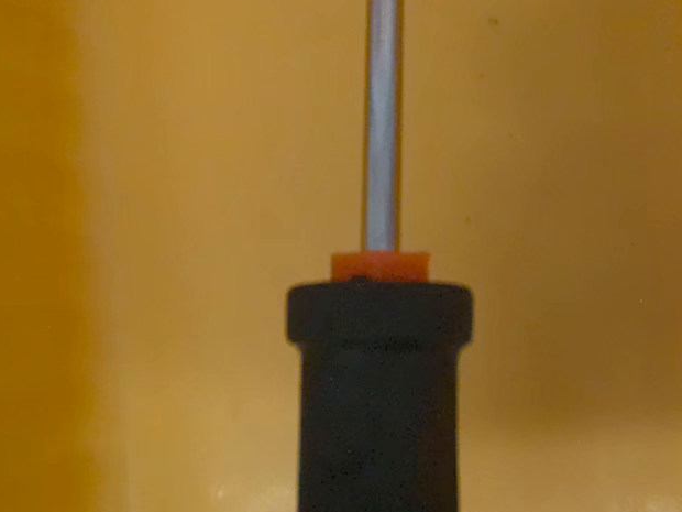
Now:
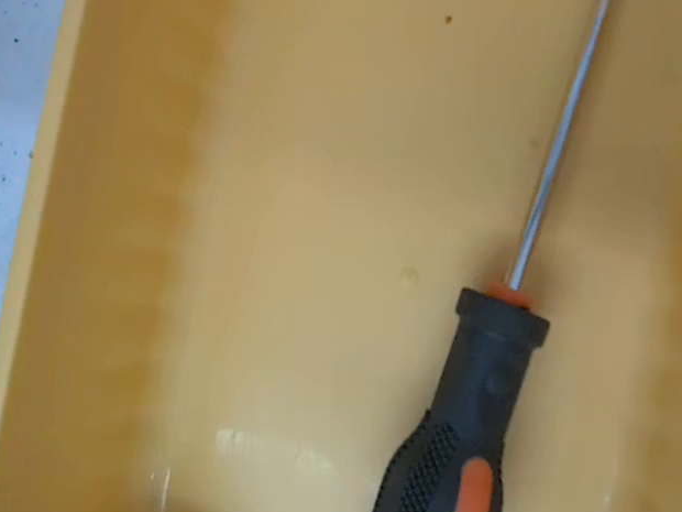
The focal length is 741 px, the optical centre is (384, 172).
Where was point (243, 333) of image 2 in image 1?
[194, 377]
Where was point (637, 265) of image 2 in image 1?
[665, 132]
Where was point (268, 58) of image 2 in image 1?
[139, 25]
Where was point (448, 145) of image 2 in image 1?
hidden
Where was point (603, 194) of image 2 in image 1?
[597, 58]
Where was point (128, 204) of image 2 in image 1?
out of view
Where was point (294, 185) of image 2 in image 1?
[210, 171]
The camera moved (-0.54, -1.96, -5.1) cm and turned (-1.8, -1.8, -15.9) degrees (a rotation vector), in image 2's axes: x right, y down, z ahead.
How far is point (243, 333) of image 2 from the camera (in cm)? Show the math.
Same point in image 1: (194, 377)
Lens distortion: small, but non-square pixels can throw off triangulation
Depth by eye ≈ 22.4 cm
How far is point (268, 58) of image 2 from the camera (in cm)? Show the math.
Same point in image 1: (139, 25)
Lens distortion: small, but non-square pixels can throw off triangulation
Depth by eye ≈ 22.7 cm
